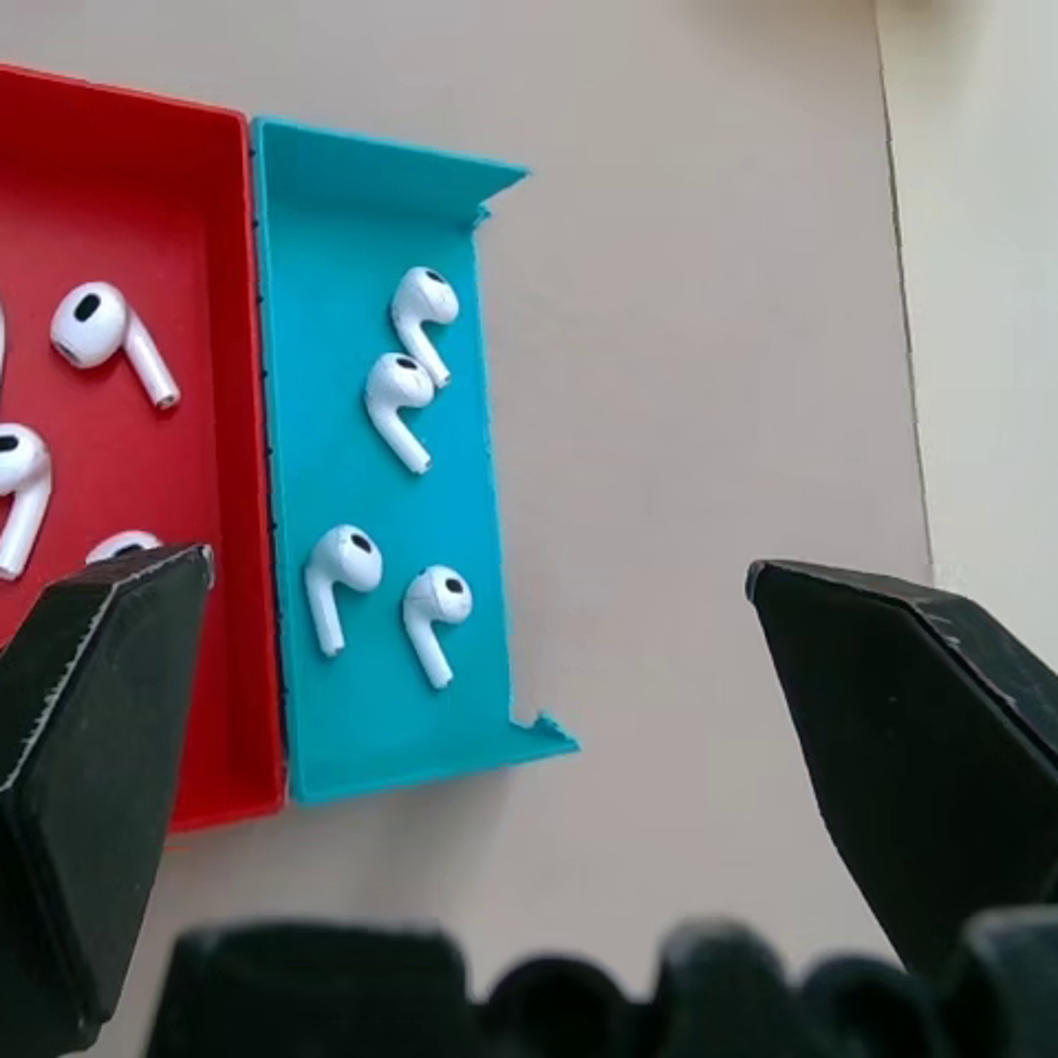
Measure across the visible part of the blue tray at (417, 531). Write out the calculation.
True size ≈ 15.0 cm
Edges: (391, 142), (435, 779)
Size in the image = √((435 - 391)² + (779 - 142)²) = 639 px
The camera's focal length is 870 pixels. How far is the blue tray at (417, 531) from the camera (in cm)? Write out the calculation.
Depth = focal length × true size / size in the image = 870 × 15.0 / 639 = 20.4 cm
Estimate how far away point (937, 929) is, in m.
0.074
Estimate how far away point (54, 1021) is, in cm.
6.7
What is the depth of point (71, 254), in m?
0.194
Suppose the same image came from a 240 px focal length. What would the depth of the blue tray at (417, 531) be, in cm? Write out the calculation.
Depth = focal length × true size / size in the image = 240 × 15.0 / 639 = 5.6 cm
